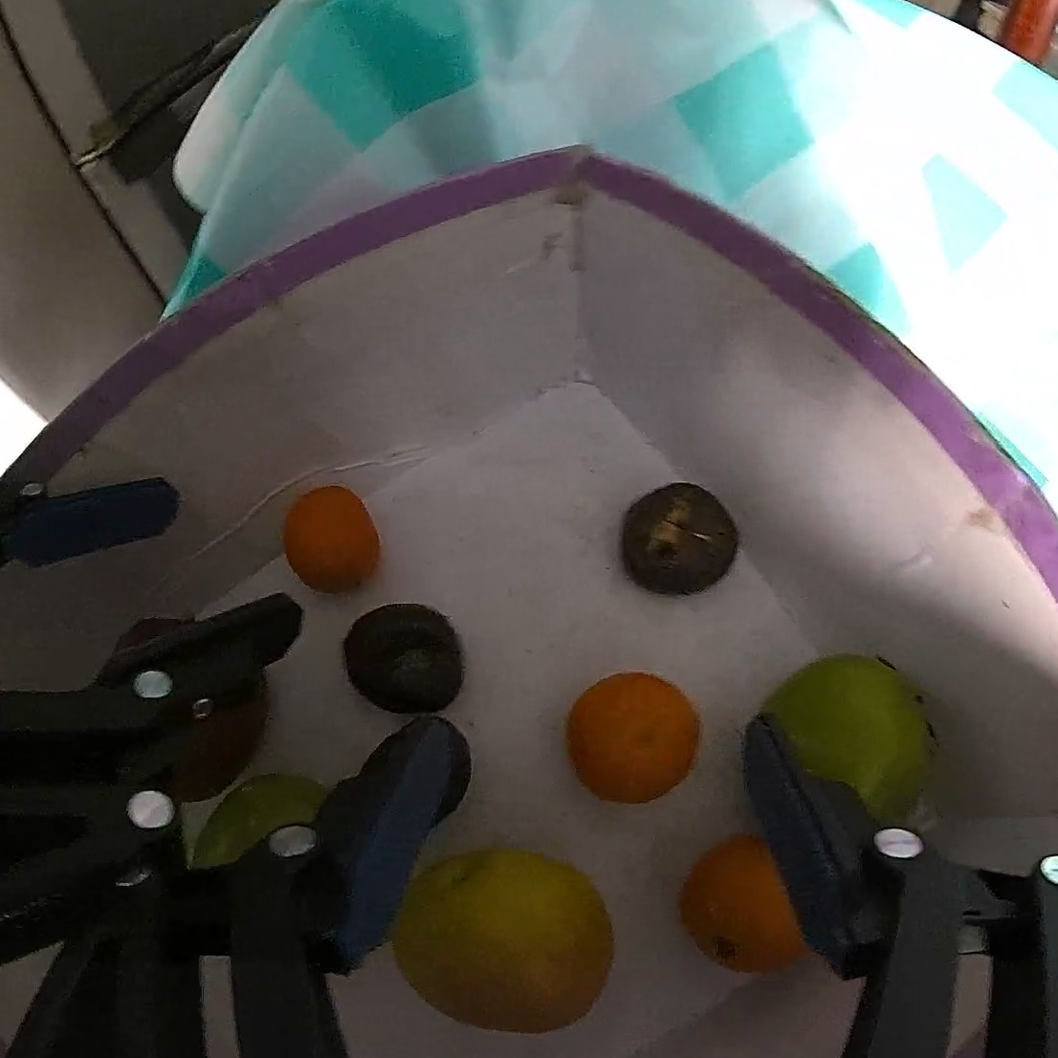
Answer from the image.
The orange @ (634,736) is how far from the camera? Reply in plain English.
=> Along the camera's viewing axis, the orange @ (634,736) is 0.166 m out.
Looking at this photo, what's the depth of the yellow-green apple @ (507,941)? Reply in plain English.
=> Relative to the camera, the yellow-green apple @ (507,941) sits at a depth of 0.129 m.
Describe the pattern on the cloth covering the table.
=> It has a checked pattern of teal and white patches.
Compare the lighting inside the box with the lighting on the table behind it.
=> The inside of the box is dim and shadowy, while the table behind it is brightly lit and partly overexposed.
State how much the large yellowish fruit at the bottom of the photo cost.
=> Can't tell from the photo.
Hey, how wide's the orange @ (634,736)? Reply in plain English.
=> The estimated width of the orange @ (634,736) is 0.041 m.
